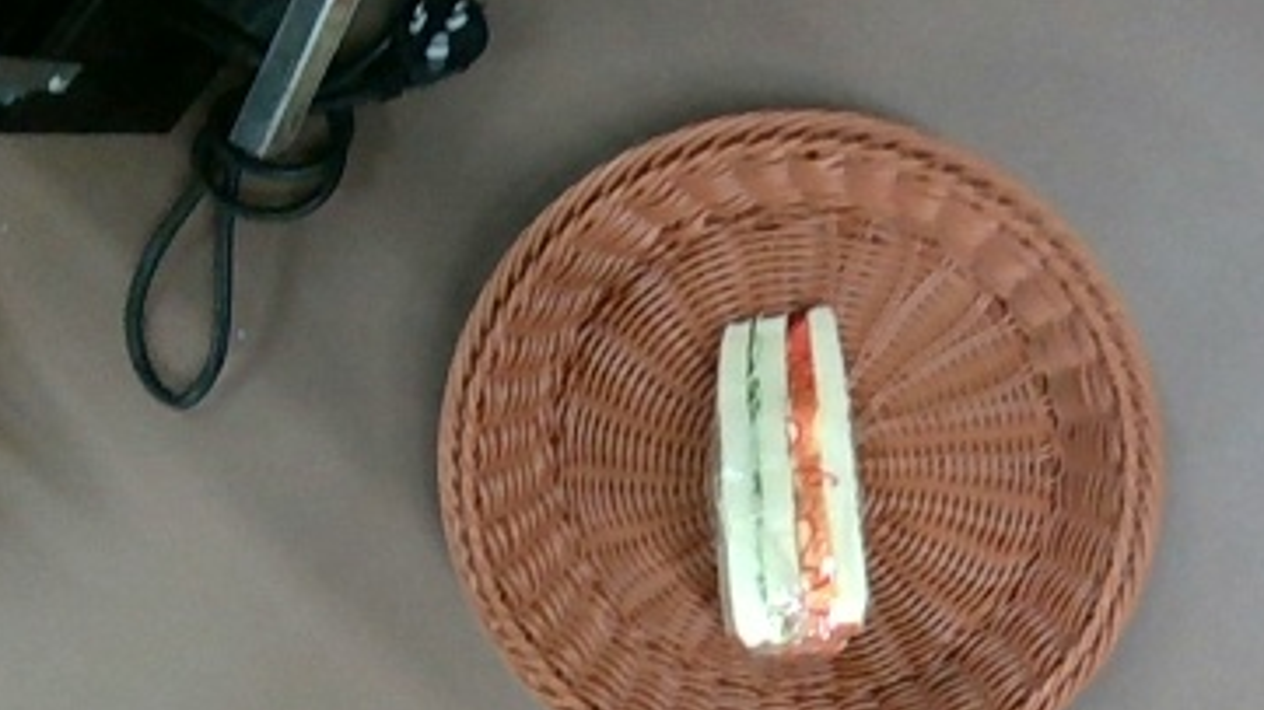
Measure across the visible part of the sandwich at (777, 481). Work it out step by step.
Physical size ≈ 5.4 cm
Opposite edges: (716, 485), (860, 476)
Size in the image = √((860 - 716)² + (485 - 476)²) = 144 px
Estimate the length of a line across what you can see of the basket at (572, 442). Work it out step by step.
Physical size ≈ 29.0 cm
Opposite edges: (439, 459), (1157, 459)
Size in the image = 1157 - 439 = 718 px
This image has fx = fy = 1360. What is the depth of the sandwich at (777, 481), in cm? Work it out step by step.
Depth = focal length · physical size / size in the image = 1360 · 5.4 / 144 = 51.0 cm
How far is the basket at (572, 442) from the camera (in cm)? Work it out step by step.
Depth = focal length · physical size / size in the image = 1360 · 29.0 / 718 = 54.9 cm
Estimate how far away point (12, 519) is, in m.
0.641
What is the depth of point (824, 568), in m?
0.491
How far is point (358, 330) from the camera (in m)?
0.607
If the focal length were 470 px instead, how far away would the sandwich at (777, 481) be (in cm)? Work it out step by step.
Depth = focal length · physical size / size in the image = 470 · 5.4 / 144 = 17.6 cm
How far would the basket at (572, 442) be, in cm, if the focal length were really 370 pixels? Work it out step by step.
Depth = focal length · physical size / size in the image = 370 · 29.0 / 718 = 14.9 cm
